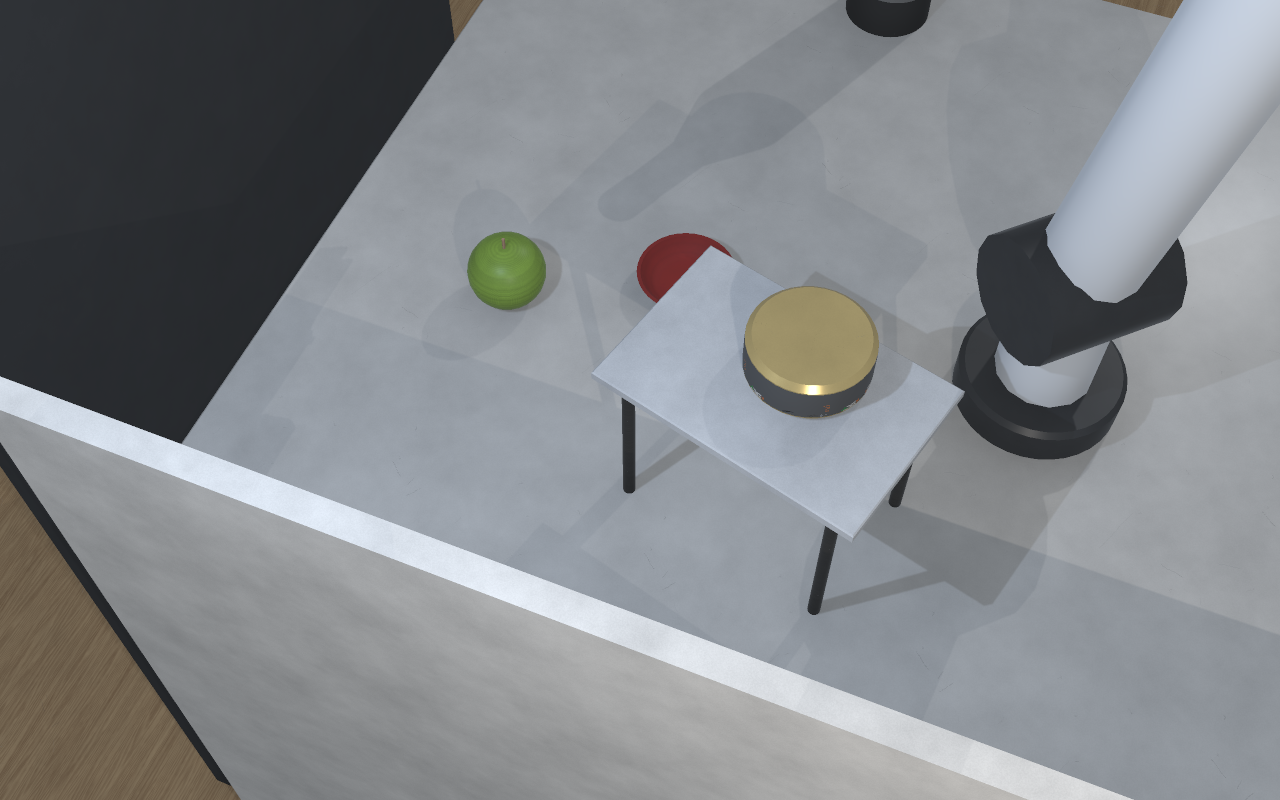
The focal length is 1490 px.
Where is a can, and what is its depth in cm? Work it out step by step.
Pixel: (810, 351)
Endpoints: (744, 342), (875, 361)
Span in the image = sqrt((875 - 744)^2 + (361 - 342)^2) = 132 px
Real span: about 8.2 cm
Depth = focal length * real span / span in the image = 1490 * 8.2 / 132 = 92.6 cm
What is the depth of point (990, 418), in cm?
109.0
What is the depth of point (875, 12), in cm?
133.4
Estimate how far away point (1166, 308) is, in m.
1.004
